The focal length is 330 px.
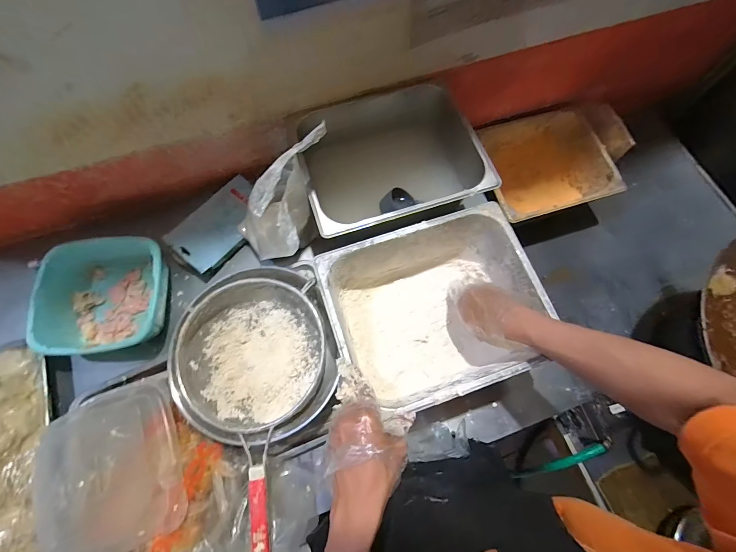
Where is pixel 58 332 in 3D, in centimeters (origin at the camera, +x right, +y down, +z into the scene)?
(-53.6, 9.8, 56.3)

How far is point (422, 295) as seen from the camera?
0.646m

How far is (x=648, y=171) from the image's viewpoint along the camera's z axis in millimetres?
960

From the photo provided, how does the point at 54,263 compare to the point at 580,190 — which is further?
the point at 580,190

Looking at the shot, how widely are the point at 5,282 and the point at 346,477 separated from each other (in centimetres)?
85.5

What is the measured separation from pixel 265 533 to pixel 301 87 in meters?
0.687

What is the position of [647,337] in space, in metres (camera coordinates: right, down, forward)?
(0.736, 0.162, 0.858)

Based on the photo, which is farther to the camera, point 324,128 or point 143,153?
point 143,153

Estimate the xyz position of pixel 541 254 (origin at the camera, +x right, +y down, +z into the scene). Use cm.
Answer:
(48.0, -5.9, 89.8)

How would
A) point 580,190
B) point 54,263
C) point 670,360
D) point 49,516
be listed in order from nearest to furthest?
1. point 670,360
2. point 49,516
3. point 54,263
4. point 580,190

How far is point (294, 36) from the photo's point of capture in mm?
491

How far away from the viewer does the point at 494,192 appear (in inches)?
30.97

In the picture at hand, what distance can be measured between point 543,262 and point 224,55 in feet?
2.821

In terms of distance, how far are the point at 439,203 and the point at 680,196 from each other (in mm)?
871

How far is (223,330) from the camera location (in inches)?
22.48

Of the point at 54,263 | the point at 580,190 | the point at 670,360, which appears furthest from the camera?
the point at 580,190

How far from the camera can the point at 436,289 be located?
2.135ft

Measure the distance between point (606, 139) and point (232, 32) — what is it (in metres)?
0.881

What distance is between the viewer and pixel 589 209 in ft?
3.091

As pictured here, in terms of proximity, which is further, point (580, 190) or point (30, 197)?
point (580, 190)

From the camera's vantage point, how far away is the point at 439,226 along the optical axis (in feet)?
1.798

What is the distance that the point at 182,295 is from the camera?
2.143ft

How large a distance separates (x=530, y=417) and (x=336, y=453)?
396 mm
